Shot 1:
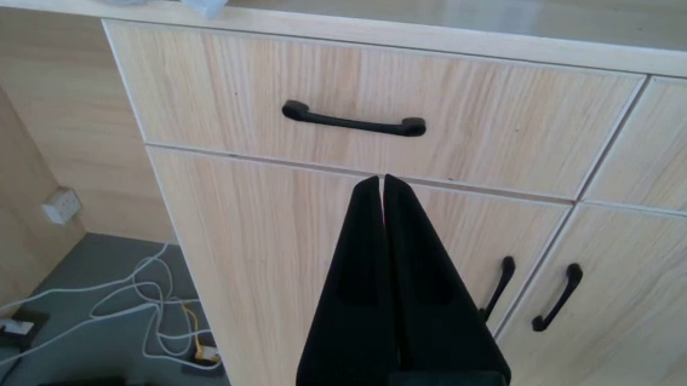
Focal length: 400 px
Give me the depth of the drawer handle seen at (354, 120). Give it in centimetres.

34.1

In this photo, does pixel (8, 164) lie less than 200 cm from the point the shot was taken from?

Yes

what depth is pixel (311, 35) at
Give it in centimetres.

30.0

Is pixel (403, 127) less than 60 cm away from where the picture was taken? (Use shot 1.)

Yes

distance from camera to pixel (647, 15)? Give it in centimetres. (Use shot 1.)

31.2

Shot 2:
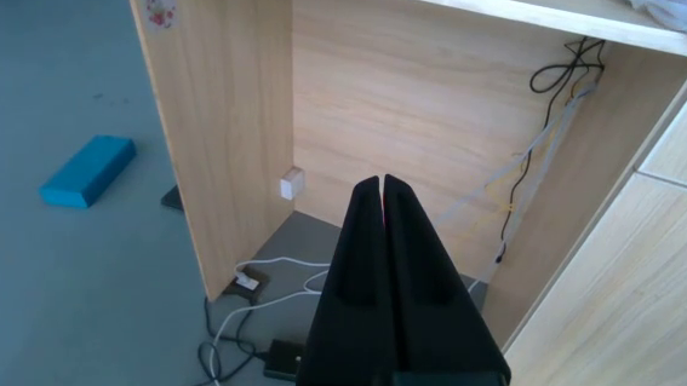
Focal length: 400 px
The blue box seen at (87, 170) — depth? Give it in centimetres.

145.5

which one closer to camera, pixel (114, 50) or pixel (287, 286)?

pixel (287, 286)

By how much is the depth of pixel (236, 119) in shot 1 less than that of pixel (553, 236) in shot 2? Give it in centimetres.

32.7

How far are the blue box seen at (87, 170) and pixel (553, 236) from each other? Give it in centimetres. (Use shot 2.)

150.0

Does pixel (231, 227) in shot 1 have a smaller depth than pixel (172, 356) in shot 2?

Yes

